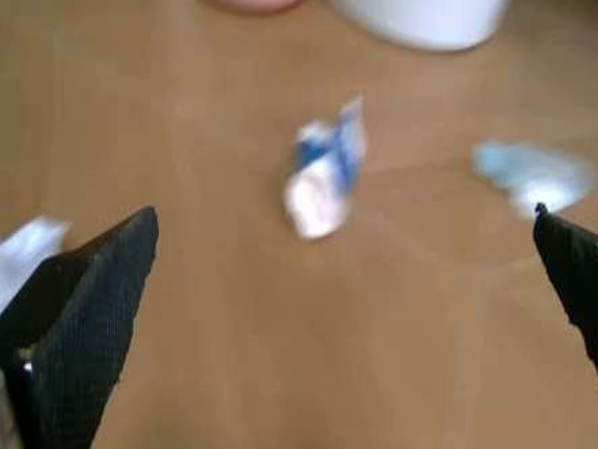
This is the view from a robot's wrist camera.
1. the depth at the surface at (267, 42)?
Around 695 mm.
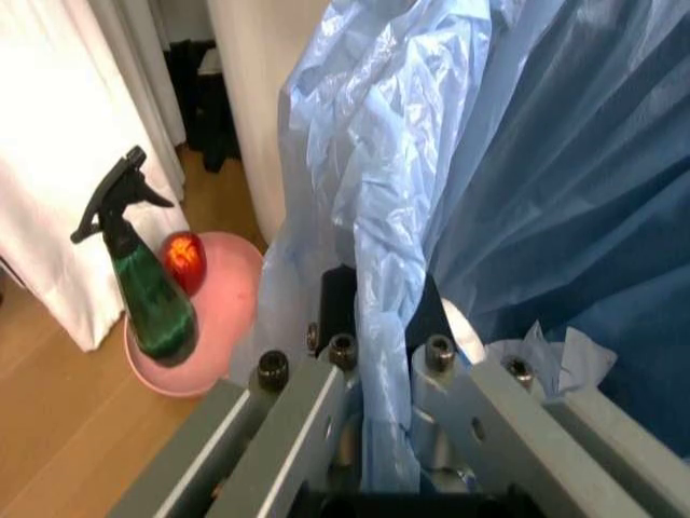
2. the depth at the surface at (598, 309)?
Around 228 mm.
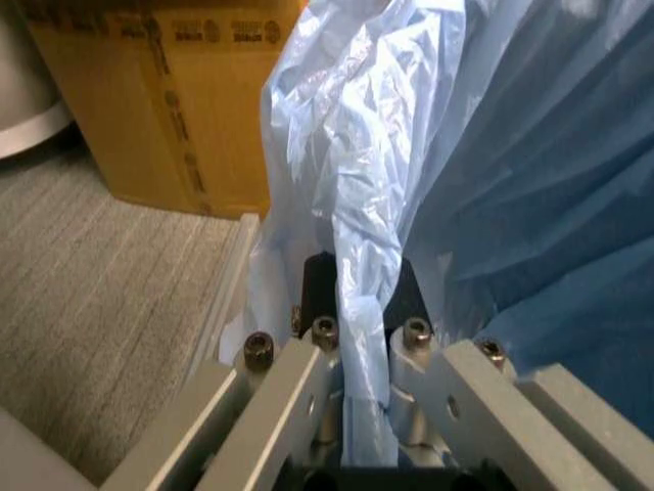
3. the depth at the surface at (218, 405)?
Around 77 mm.
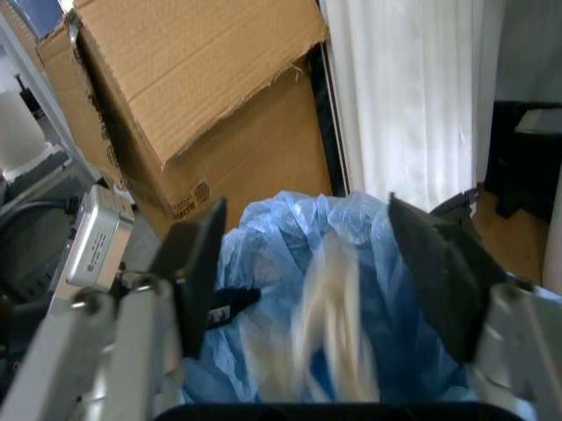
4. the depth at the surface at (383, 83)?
Around 424 mm.
